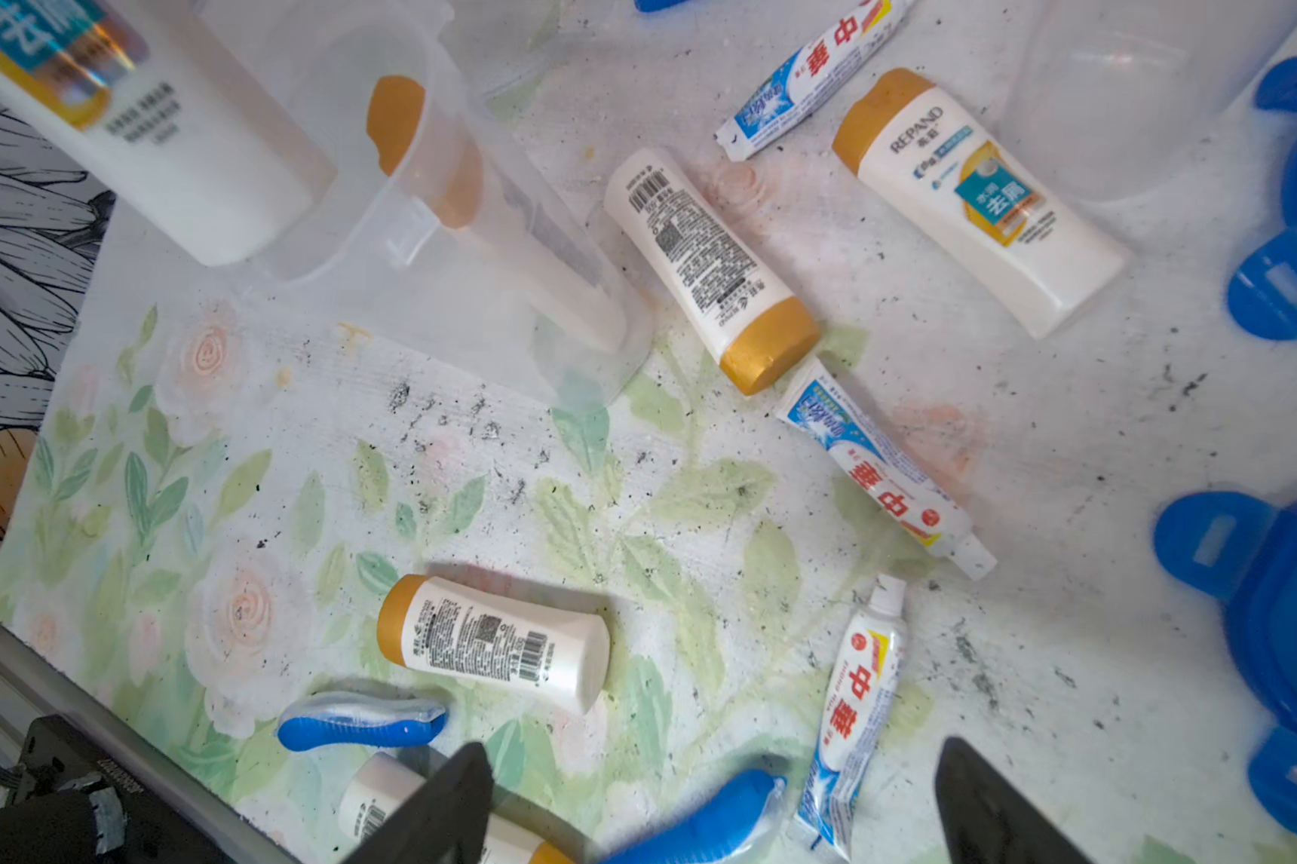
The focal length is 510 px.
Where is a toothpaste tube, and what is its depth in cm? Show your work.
Location: (858, 706)
Edge pixels: (823, 710), (882, 726)
Size in the image = √((882 - 823)² + (726 - 710)²) = 61 px
Real size ≈ 2.2 cm
Depth = focal length · real size / size in the image = 510 · 2.2 / 61 = 18.4 cm
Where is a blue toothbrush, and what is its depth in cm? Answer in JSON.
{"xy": [688, 841], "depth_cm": 20.3}
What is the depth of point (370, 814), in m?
0.231
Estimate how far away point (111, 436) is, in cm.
36.7
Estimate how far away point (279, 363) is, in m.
0.324
